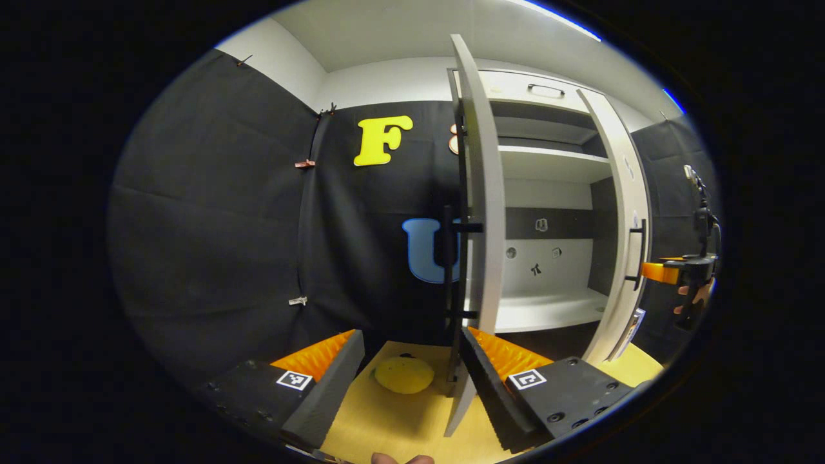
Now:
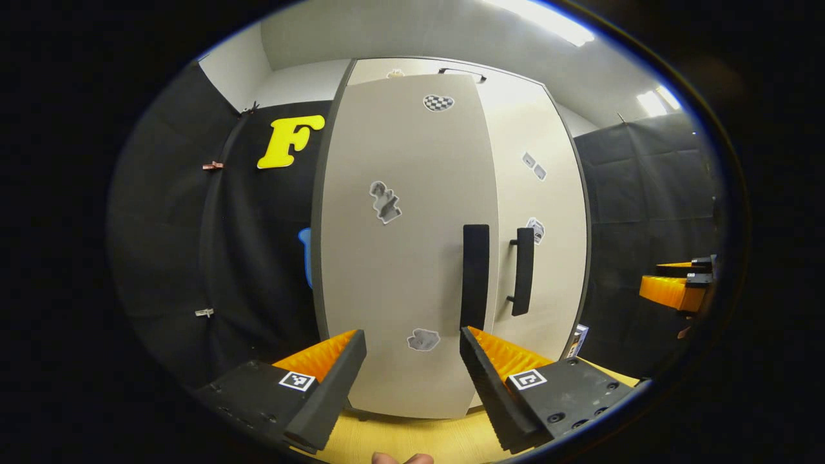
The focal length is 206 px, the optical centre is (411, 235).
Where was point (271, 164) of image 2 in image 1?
[368, 161]
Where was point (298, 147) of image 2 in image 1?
[392, 145]
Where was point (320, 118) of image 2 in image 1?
[407, 119]
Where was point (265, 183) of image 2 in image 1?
[364, 180]
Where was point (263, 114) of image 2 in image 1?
[345, 114]
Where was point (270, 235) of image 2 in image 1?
[374, 227]
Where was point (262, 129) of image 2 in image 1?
[350, 129]
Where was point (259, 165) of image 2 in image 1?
[356, 162]
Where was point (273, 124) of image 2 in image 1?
[360, 124]
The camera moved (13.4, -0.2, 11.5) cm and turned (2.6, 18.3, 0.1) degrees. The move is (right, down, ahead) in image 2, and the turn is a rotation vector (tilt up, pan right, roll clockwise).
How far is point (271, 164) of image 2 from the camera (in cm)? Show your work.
In image 1: (368, 161)
Lens distortion: too large to triangulate
Estimated depth: about 72.3 cm
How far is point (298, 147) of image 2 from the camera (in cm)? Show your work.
In image 1: (392, 145)
Lens distortion: too large to triangulate
Estimated depth: about 76.9 cm
